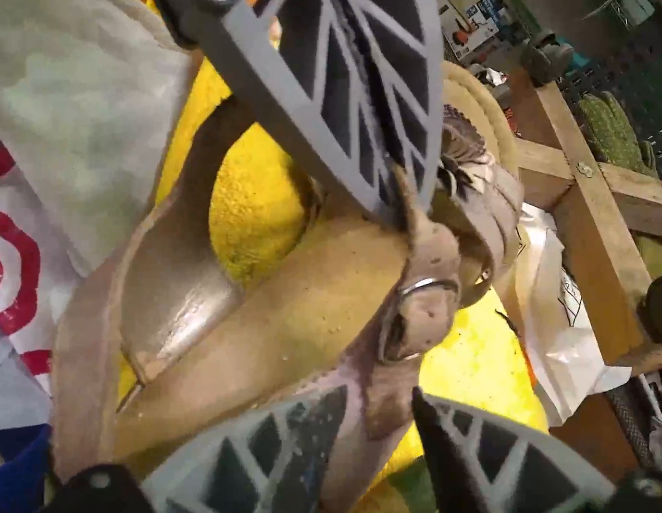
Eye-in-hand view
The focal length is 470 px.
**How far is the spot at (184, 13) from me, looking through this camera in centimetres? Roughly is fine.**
9 cm

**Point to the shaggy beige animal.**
I don't see the shaggy beige animal anywhere in the frame.

